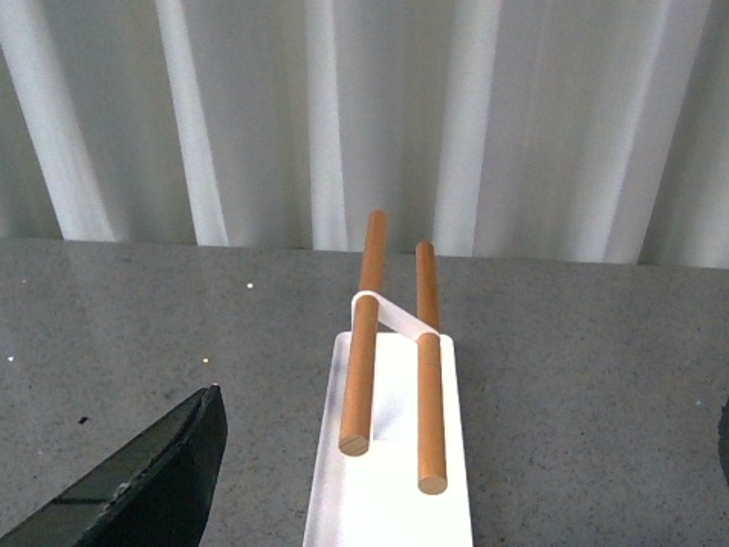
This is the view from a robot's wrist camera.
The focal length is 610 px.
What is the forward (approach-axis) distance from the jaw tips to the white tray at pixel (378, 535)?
7.1 inches
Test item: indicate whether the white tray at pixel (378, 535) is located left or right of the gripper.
left
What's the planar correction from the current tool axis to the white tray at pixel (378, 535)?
1.2 inches left, 10.4 inches down
